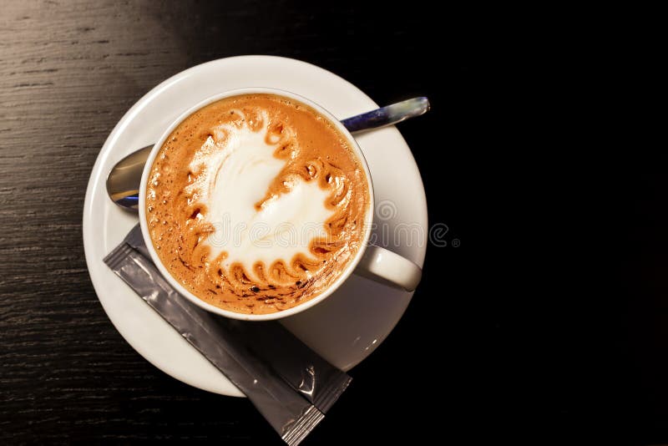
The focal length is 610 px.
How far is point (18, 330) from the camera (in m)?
0.316
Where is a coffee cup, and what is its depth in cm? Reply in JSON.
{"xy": [286, 200], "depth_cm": 25.0}
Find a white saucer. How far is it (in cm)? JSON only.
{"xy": [316, 324], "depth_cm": 28.1}
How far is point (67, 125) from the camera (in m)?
0.327
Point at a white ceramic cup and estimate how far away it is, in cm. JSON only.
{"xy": [362, 258], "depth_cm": 23.9}
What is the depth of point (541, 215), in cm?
33.5
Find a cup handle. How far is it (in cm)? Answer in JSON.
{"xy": [389, 268], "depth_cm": 23.6}
